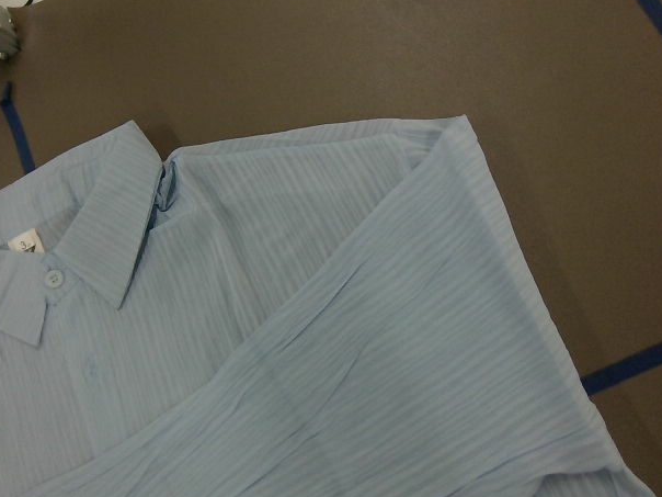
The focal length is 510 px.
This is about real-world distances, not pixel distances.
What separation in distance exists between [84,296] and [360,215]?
0.193 metres

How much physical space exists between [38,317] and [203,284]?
0.400 ft

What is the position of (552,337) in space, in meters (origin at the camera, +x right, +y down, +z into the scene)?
(0.113, 0.045, 0.260)

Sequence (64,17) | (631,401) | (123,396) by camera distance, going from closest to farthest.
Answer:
(631,401) → (123,396) → (64,17)

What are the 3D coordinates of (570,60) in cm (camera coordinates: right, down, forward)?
(13.7, -10.8, 29.1)

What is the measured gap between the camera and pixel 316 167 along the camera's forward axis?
31.5 cm

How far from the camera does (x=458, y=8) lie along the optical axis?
1.017 feet

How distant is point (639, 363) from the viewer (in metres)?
0.263

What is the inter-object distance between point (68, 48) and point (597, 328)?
39.8cm

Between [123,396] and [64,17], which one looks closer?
[123,396]

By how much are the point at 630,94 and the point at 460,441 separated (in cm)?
21.2

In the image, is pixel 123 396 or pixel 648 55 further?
pixel 123 396

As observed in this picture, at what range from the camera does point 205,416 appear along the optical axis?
0.308m

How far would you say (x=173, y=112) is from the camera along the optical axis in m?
0.344

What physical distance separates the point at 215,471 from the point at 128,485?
5.9cm

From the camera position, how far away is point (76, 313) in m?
0.338

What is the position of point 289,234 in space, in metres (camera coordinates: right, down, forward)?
(-0.025, -0.009, 0.313)

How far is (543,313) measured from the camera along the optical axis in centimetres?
26.4

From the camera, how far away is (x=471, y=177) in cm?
28.2

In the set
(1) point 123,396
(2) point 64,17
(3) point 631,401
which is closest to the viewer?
(3) point 631,401

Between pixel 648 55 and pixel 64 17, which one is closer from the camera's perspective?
pixel 648 55

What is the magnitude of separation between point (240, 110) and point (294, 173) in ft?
0.196

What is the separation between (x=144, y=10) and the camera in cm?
36.1
